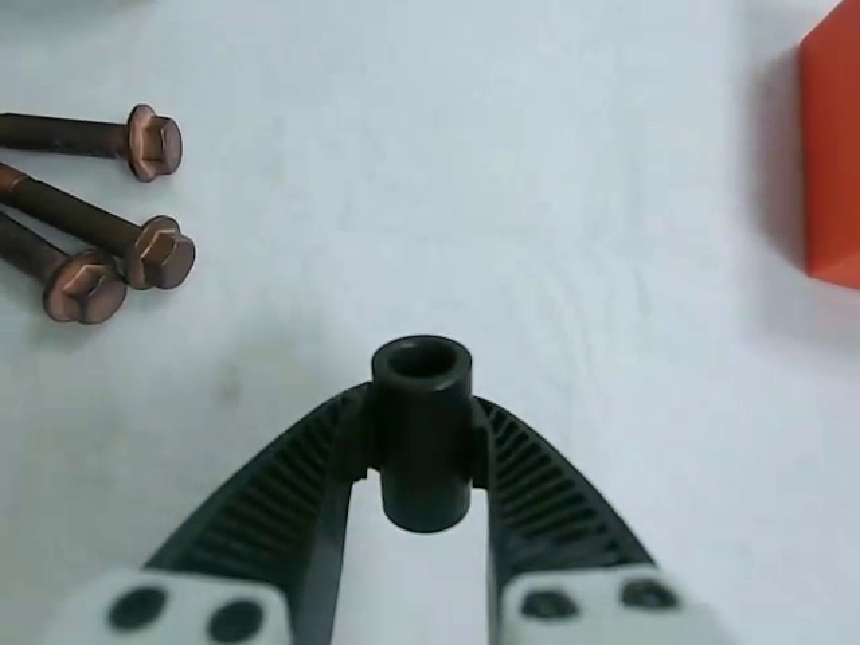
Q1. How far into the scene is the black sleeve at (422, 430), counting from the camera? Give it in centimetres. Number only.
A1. 11.8

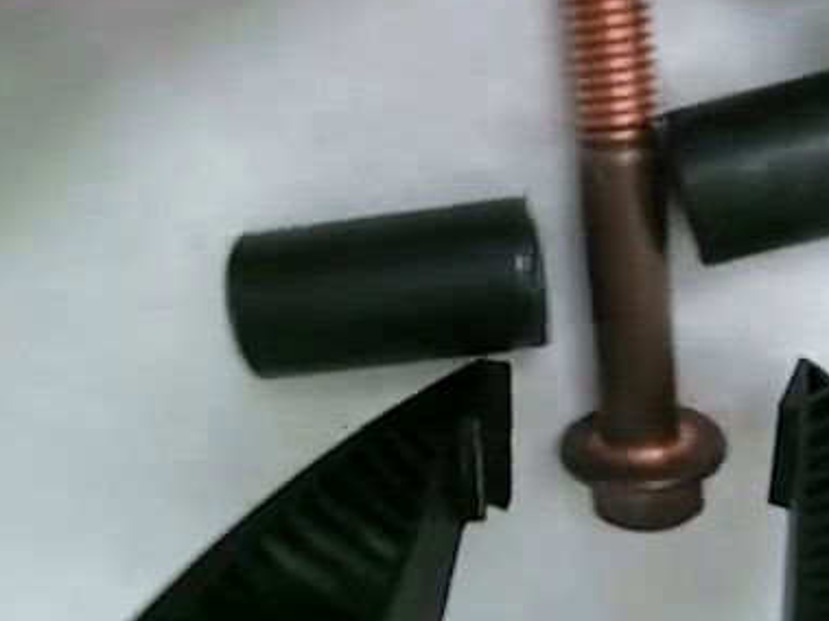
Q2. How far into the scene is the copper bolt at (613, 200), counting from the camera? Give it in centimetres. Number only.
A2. 11.6

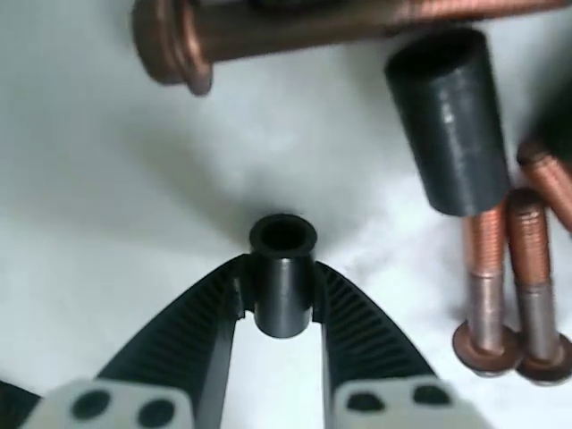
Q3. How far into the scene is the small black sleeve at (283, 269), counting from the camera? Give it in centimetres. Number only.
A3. 10.7

